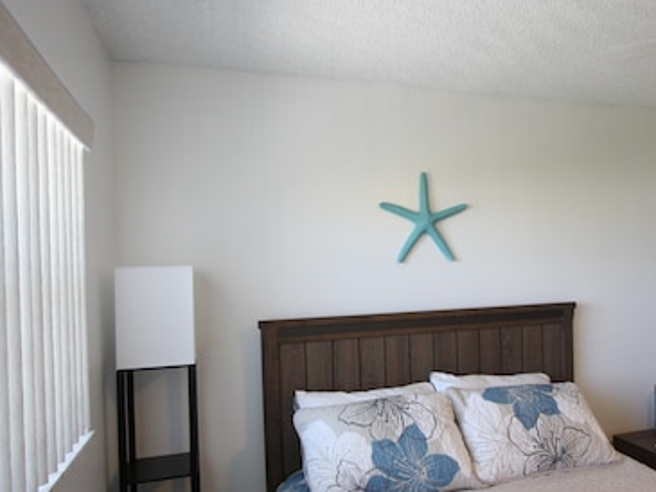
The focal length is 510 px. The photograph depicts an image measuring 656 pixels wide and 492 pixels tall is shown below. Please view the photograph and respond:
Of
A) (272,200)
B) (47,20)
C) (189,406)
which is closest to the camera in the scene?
(47,20)

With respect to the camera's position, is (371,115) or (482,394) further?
(371,115)

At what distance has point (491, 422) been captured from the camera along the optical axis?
207 centimetres

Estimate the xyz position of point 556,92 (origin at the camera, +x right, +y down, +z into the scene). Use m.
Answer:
(1.27, -0.85, 2.70)

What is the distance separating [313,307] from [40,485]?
4.30 feet

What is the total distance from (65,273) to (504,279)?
80.0 inches

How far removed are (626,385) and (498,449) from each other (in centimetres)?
134

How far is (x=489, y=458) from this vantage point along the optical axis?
1987 millimetres

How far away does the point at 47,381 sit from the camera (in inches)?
58.9

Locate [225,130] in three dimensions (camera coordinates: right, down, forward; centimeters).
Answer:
(-45, -53, 250)

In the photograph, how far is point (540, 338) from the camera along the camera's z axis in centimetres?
264

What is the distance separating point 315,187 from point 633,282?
200cm

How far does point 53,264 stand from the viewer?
1.58 m

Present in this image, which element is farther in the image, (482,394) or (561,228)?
(561,228)

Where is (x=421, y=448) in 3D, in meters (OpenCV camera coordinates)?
(0.38, 0.80, 1.95)

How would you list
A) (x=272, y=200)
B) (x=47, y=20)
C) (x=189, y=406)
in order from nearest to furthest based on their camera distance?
1. (x=47, y=20)
2. (x=189, y=406)
3. (x=272, y=200)

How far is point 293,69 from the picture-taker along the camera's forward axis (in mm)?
2497

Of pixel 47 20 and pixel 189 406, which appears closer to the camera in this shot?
pixel 47 20

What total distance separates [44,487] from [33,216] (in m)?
0.71

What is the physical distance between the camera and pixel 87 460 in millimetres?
1891

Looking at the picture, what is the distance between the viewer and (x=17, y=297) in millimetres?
1306

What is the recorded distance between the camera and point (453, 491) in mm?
1907

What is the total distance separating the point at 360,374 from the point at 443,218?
2.98 ft
